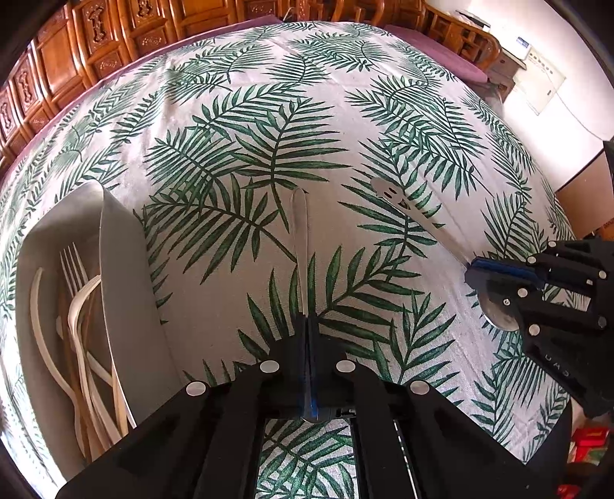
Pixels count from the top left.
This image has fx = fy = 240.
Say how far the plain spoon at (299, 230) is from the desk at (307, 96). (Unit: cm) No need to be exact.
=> 16 centimeters
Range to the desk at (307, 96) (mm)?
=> 200 millimeters
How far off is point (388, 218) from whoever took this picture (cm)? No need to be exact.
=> 16 centimeters
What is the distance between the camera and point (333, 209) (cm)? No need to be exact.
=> 16 centimeters
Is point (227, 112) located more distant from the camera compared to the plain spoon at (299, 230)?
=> Yes
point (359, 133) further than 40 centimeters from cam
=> No
